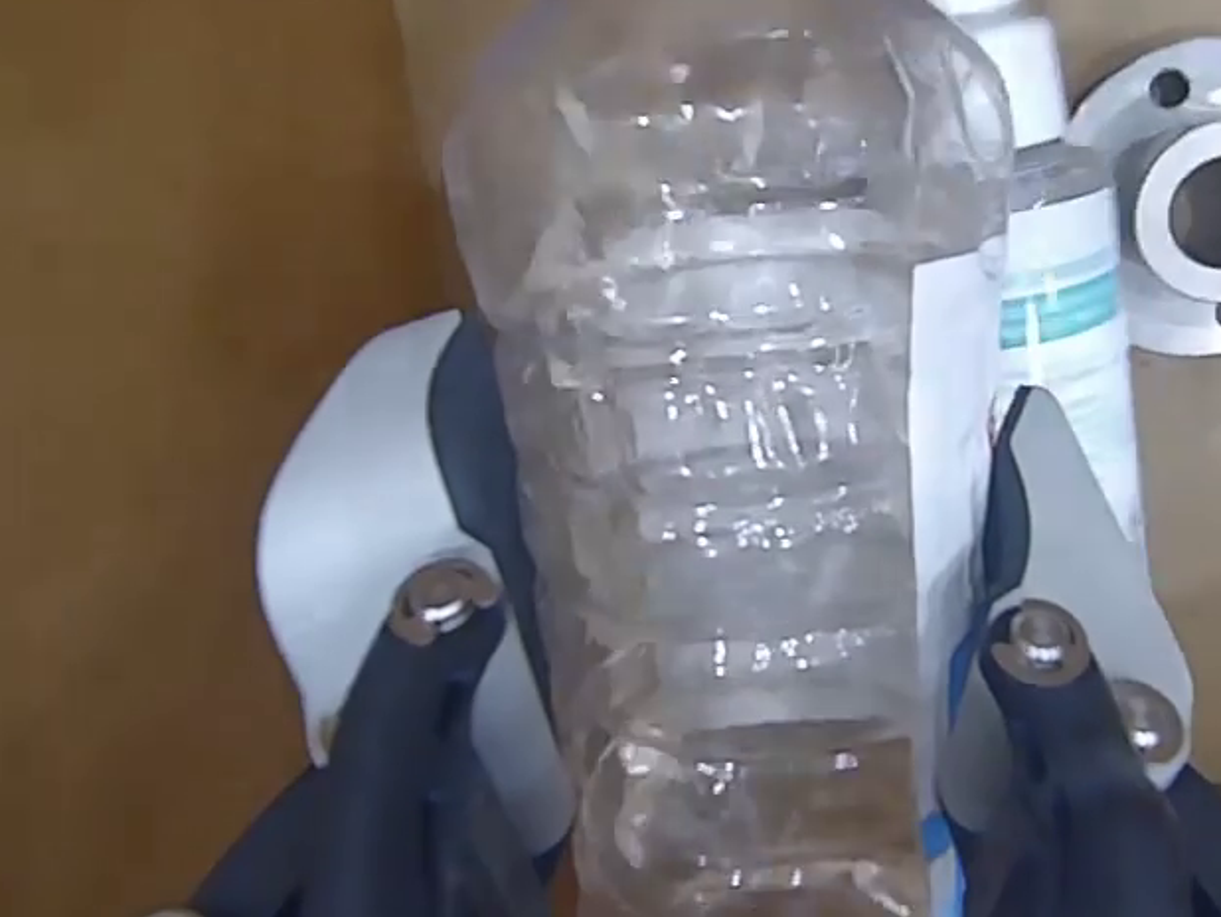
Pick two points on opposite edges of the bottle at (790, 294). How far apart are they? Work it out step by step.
True span ~ 5.9 cm
Opposite edges: (471, 274), (996, 307)
Span in the image = sqrt((996 - 471)**2 + (307 - 274)**2) = 526 px
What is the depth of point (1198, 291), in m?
0.148
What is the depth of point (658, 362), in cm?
9.7
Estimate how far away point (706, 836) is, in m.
0.115
